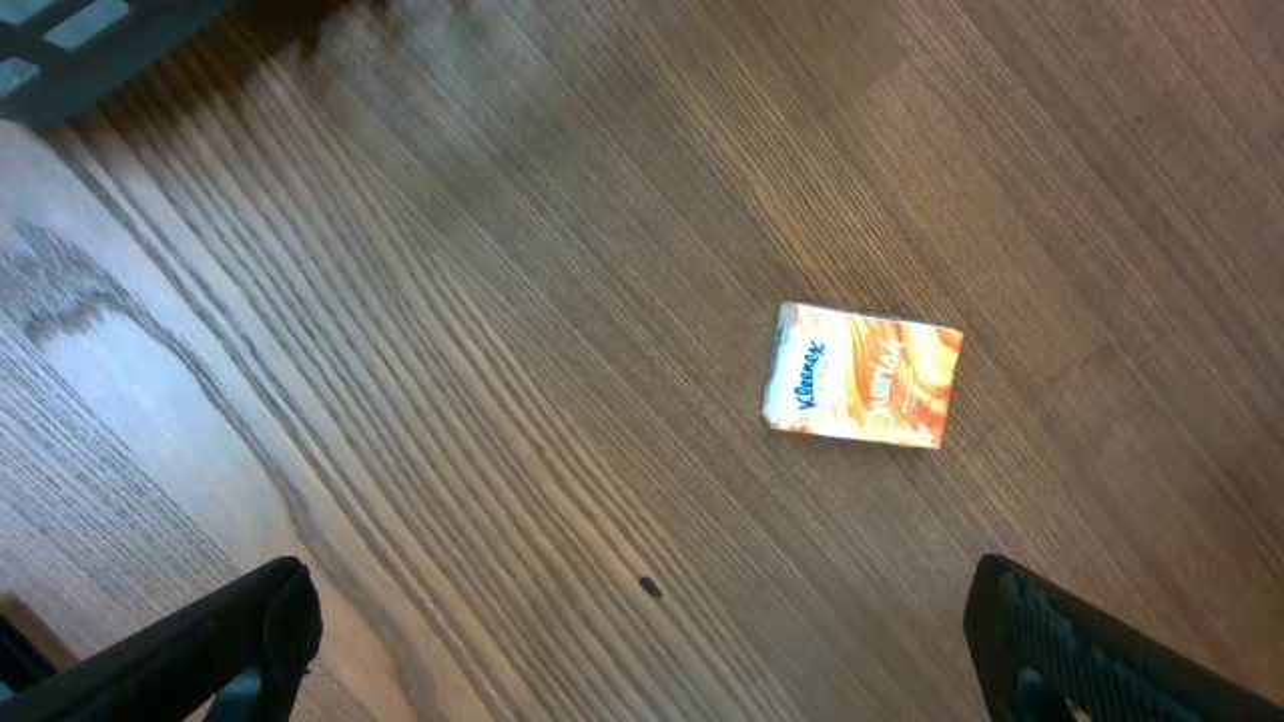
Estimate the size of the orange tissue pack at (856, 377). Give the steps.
Physical size: about 7.3 cm
Endpoints: (774, 364), (950, 392)
Size in pixels = sqrt((950 - 774)^2 + (392 - 364)^2) = 178 px
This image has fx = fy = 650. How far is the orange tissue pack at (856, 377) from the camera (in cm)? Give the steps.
Depth = focal length * physical size / size in pixels = 650 * 7.3 / 178 = 26.7 cm
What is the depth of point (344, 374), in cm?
27.5
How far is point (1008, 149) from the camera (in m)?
0.29
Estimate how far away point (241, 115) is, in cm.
26.5
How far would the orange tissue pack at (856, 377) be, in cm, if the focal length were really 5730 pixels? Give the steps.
Depth = focal length * physical size / size in pixels = 5730 * 7.3 / 178 = 235.0 cm
